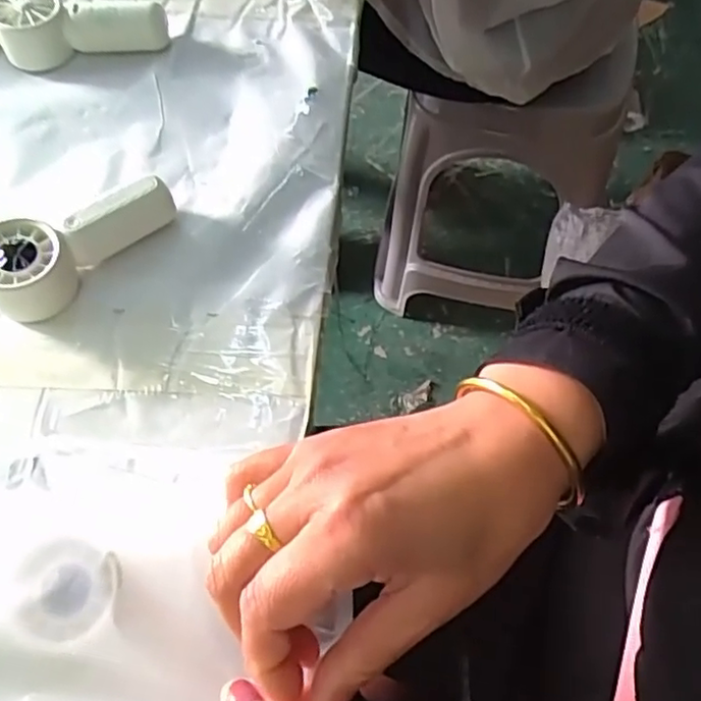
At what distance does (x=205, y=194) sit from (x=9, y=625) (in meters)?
0.26

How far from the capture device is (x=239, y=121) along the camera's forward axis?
43.5 centimetres

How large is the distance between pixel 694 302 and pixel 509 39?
520 millimetres

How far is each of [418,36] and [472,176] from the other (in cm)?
66.0

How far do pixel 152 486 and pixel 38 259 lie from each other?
135mm

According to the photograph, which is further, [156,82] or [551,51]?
[551,51]

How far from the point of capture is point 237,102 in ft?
1.45

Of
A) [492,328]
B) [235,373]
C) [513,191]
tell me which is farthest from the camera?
[513,191]

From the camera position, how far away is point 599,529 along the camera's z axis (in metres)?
0.29

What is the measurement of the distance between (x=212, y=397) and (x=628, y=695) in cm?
23.8

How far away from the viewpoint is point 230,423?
0.34 metres

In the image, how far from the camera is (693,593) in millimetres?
267

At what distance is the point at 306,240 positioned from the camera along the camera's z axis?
391mm

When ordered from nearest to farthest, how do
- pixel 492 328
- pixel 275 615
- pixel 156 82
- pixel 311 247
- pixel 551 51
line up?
pixel 275 615
pixel 311 247
pixel 156 82
pixel 551 51
pixel 492 328

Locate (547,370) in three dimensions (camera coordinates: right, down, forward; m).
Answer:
(0.075, 0.008, 0.255)

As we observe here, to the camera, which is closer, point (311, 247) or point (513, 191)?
point (311, 247)

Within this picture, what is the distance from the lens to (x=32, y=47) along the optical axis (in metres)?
0.45

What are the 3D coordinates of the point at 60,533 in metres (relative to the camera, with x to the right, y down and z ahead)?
(-0.129, 0.081, 0.295)

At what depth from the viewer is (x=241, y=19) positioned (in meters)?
0.48

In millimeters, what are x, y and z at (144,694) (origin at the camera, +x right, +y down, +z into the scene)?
(-78, 130, 250)

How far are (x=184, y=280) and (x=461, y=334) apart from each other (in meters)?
0.86

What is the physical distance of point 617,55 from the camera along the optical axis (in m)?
0.80

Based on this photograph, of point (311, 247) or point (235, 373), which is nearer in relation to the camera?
point (235, 373)
